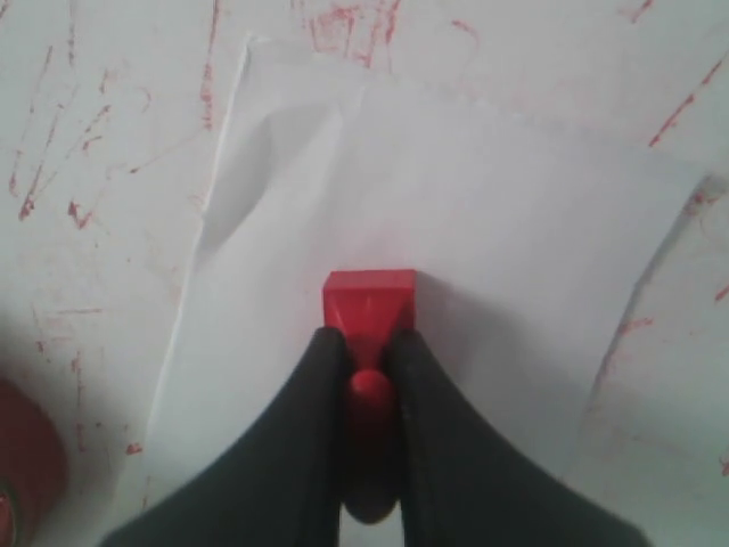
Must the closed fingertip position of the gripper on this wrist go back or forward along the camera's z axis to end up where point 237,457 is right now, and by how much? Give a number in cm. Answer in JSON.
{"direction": "back", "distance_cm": 4.1}

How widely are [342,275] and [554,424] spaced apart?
6.9 cm

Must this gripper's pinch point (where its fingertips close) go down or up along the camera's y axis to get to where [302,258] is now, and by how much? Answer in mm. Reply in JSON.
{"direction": "up", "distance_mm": 30}

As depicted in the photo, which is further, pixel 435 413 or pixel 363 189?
pixel 363 189

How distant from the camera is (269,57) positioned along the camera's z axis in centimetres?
12.9

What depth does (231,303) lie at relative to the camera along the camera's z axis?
145 mm

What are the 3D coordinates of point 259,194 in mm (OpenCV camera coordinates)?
(-25, -14, 137)

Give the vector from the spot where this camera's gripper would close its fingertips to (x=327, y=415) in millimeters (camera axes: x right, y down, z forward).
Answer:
(-6, -4, -24)

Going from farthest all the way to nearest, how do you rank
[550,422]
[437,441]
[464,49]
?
1. [550,422]
2. [464,49]
3. [437,441]

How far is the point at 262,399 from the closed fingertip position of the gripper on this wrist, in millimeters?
42

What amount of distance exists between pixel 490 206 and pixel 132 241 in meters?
0.090

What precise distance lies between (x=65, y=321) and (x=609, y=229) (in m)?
0.140

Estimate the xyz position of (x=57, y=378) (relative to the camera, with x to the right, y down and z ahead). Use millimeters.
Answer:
(-83, 35, 155)

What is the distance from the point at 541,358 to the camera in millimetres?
143

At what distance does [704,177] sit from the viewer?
129 mm

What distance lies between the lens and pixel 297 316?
5.69 inches

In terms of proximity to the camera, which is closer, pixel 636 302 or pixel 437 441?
pixel 437 441

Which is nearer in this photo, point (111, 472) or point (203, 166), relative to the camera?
point (203, 166)

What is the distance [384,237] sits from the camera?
0.452 ft

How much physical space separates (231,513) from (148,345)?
9.5 centimetres

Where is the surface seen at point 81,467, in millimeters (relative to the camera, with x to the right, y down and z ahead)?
(-80, 62, 161)

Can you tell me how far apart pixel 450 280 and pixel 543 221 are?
0.026m

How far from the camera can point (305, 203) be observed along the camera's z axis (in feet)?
0.449

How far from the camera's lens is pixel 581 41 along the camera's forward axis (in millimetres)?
124

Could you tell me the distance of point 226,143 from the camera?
0.443ft

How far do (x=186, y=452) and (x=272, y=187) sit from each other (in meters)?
0.079

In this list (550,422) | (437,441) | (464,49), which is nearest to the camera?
(437,441)
